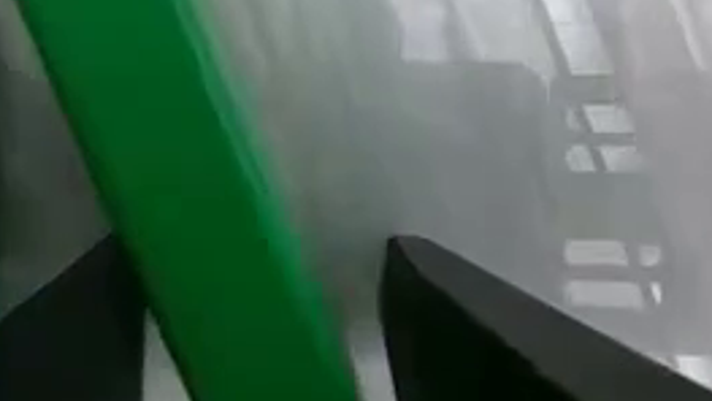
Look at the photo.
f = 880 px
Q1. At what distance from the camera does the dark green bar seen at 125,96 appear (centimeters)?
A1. 7.4 cm

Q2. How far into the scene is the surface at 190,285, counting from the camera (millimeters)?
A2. 80 mm

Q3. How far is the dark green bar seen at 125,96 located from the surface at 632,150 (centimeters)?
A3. 6.3 cm

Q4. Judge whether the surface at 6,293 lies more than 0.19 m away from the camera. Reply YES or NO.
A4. NO

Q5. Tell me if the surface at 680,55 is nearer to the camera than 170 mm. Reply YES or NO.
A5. YES

